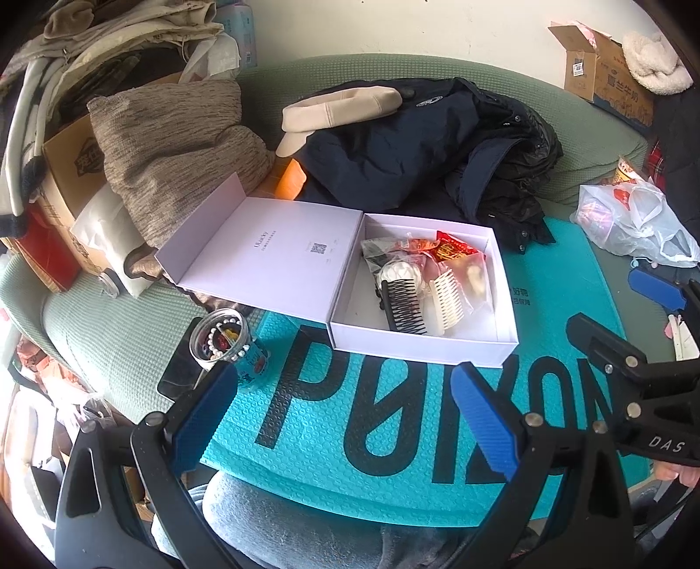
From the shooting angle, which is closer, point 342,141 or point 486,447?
point 486,447

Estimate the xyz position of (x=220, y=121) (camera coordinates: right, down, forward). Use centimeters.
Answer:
(-24.2, -31.1, 41.3)

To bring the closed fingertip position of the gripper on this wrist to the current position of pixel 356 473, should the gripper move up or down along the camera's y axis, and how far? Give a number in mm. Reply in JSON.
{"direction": "down", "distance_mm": 167}

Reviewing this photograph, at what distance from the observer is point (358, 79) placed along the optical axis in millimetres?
508

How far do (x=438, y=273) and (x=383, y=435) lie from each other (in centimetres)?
25.4

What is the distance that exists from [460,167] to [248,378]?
0.452 meters

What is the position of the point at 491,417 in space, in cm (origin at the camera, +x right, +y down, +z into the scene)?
(4.6, 4.3, 6.8)

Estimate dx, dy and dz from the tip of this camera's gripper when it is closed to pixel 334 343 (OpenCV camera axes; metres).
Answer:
(-0.014, 0.043, 0.204)

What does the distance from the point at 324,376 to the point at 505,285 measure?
0.865ft

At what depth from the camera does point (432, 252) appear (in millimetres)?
415

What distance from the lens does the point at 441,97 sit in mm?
366

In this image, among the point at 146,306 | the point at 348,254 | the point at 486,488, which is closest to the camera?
the point at 486,488

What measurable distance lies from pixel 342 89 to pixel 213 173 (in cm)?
33.8

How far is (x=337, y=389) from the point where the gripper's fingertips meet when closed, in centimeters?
19.6

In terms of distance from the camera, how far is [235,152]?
0.431 meters

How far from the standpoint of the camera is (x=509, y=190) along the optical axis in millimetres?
413

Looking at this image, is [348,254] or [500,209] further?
[500,209]

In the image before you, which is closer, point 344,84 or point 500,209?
point 500,209

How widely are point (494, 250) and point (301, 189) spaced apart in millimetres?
335

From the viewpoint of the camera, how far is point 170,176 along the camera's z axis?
33.1cm

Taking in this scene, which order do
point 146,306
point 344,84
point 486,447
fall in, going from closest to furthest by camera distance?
point 486,447 < point 146,306 < point 344,84

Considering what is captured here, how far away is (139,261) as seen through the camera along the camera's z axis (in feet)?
1.254

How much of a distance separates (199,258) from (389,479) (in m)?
0.382

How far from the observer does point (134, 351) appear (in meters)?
0.350

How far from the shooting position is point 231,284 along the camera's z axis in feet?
1.078

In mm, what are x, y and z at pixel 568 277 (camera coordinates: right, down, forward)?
(426, -8, 382)

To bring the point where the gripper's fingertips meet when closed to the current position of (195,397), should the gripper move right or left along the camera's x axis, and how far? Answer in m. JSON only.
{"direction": "left", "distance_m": 0.050}
